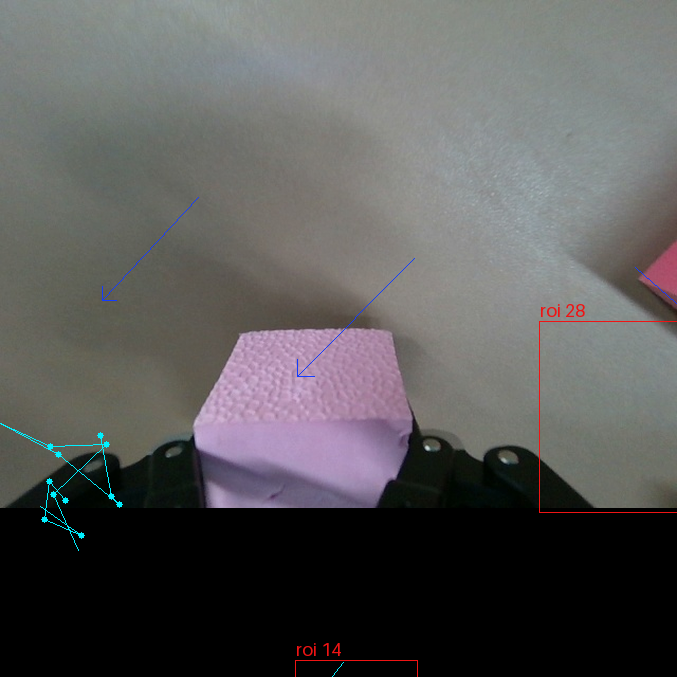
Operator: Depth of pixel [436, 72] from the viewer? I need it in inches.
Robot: 6.1 inches.
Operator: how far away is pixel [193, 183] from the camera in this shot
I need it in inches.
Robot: 6.6 inches.
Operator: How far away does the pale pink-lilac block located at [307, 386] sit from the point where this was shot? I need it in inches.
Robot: 4.8 inches.
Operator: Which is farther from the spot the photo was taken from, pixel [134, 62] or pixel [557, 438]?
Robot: Pixel [557, 438].
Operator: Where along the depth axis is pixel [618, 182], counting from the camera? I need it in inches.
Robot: 6.3 inches.
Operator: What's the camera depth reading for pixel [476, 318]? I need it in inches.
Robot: 6.9 inches.
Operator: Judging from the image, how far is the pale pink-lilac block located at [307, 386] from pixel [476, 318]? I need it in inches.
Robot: 3.4 inches.
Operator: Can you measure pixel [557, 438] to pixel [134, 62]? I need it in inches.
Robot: 9.5 inches.
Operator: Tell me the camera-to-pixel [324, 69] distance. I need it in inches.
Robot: 6.1 inches.
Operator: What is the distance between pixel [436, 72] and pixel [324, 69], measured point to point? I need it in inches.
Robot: 1.7 inches.
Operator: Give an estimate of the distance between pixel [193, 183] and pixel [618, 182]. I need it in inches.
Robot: 6.7 inches.
